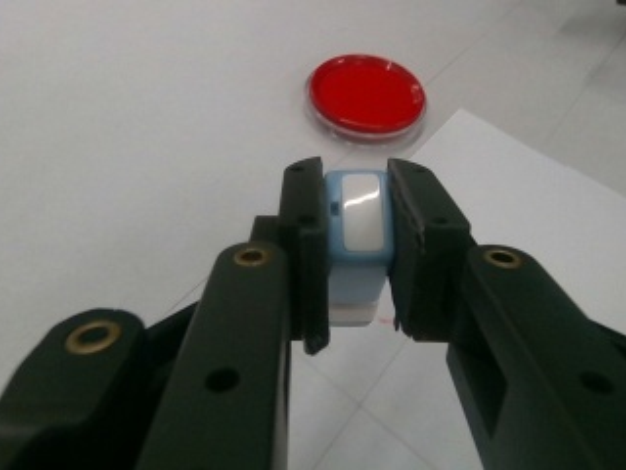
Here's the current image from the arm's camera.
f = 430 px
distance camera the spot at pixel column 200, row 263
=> Approximately 8.3in.
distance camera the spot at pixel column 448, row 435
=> Approximately 6.8in.
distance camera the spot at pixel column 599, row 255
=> Approximately 9.1in.
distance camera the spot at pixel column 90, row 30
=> Approximately 12.2in.
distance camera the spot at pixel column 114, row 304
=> Approximately 7.7in.
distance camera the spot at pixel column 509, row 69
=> Approximately 12.8in.
